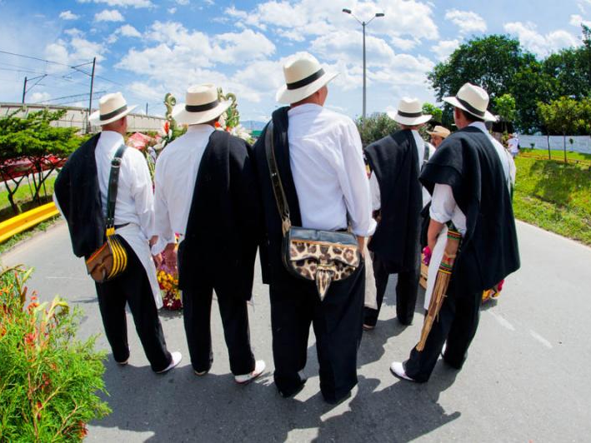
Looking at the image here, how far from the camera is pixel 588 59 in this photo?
36.7 meters

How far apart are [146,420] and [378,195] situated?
2.36m

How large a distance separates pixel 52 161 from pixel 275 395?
9671mm

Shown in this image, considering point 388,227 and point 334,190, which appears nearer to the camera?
point 334,190

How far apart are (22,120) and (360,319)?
9.57m

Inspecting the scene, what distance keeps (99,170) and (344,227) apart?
5.47 ft

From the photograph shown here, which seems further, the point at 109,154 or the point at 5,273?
the point at 109,154

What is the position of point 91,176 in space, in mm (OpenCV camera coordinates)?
(-1330, -291, 2649)

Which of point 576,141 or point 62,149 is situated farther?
point 576,141

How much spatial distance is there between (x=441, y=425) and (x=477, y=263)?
1.06m

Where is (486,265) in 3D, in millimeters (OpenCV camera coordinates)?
(1240, 284, 2644)

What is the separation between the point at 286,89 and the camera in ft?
8.27

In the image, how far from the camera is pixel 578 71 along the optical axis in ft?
129

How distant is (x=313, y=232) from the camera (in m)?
2.28

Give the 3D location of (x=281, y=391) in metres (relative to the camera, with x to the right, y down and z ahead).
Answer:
(-0.10, 1.16, 2.78)

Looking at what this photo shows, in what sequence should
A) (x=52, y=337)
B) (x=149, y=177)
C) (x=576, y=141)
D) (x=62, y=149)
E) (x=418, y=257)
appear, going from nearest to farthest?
(x=52, y=337), (x=149, y=177), (x=418, y=257), (x=62, y=149), (x=576, y=141)

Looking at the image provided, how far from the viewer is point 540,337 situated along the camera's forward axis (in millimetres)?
3733

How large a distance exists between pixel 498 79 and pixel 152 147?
45.3 m

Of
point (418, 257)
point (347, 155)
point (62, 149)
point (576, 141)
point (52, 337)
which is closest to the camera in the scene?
point (52, 337)

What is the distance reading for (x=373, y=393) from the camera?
2.90 m

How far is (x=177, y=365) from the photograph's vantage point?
10.6 ft

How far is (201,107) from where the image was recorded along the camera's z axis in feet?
8.90

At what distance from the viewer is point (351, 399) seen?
2.84 metres
